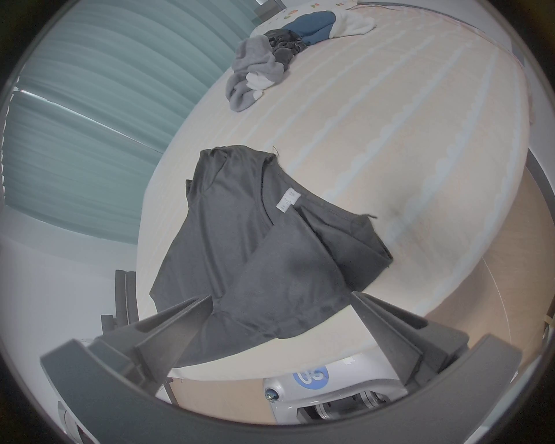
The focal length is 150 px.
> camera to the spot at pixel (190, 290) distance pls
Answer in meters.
0.280
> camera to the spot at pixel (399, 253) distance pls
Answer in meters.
0.115
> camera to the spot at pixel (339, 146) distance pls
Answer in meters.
0.174
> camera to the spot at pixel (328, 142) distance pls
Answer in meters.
0.185
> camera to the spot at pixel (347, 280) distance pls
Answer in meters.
0.131
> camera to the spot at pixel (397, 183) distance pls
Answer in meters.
0.127
